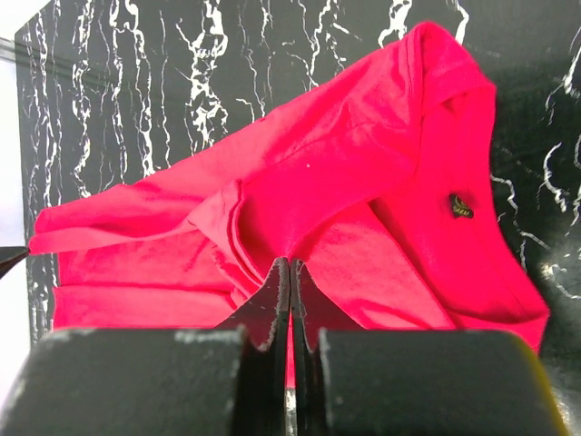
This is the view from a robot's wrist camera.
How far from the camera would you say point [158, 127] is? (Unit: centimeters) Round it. about 43 centimeters
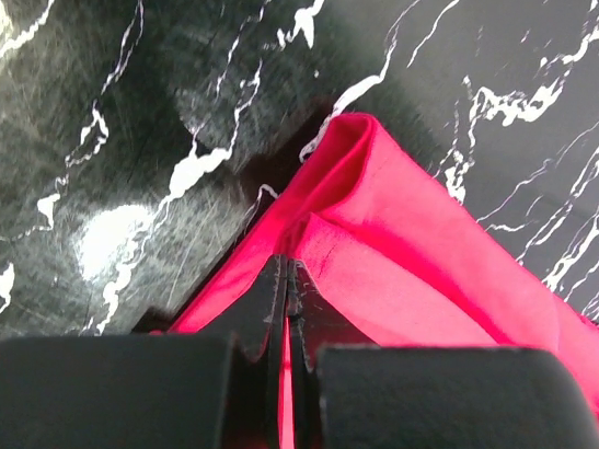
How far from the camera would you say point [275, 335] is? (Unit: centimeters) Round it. about 8 centimeters
